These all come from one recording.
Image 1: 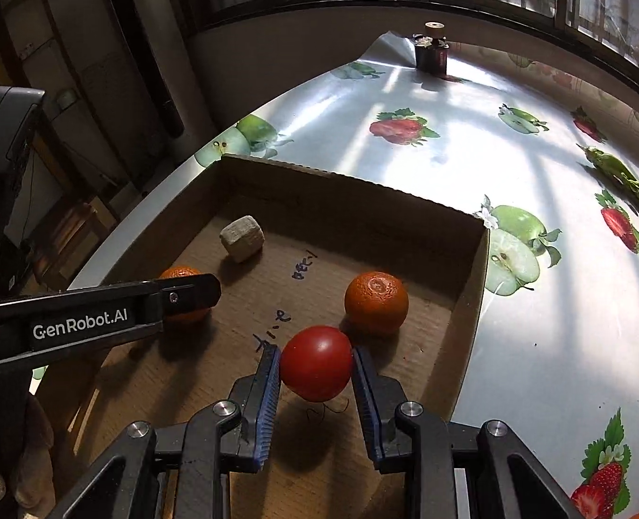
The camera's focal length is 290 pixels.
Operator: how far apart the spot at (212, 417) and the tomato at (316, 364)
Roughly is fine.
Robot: 5 centimetres
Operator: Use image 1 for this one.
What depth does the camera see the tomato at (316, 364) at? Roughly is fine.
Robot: 10 centimetres
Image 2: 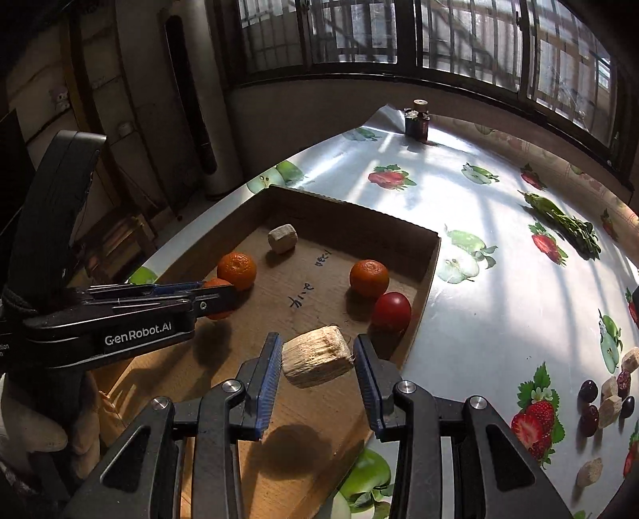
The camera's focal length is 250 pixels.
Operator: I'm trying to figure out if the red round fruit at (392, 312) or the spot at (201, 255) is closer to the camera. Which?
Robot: The red round fruit at (392, 312)
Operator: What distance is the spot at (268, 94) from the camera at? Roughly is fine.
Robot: 130 centimetres
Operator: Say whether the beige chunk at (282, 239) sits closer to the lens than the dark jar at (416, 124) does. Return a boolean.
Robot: True
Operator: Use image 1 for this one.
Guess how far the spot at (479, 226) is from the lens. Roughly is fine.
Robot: 14 centimetres
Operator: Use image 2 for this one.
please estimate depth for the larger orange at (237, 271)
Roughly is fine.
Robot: 20 centimetres
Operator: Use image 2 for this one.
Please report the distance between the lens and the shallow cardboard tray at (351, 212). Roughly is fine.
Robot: 24 centimetres
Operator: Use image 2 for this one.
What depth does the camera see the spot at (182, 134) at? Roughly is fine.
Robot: 143 centimetres
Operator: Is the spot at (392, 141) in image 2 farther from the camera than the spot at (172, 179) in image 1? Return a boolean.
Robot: True
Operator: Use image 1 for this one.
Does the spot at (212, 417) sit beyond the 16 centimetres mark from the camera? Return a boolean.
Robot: False
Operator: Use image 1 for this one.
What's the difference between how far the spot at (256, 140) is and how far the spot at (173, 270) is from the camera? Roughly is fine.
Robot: 11 centimetres
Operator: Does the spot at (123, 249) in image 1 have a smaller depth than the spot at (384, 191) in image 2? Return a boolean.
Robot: True
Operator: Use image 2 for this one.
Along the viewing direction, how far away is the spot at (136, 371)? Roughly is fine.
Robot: 17 centimetres
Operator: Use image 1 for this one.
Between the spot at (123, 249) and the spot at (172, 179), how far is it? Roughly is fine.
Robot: 8 centimetres
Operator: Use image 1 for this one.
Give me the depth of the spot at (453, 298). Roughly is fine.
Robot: 16 centimetres
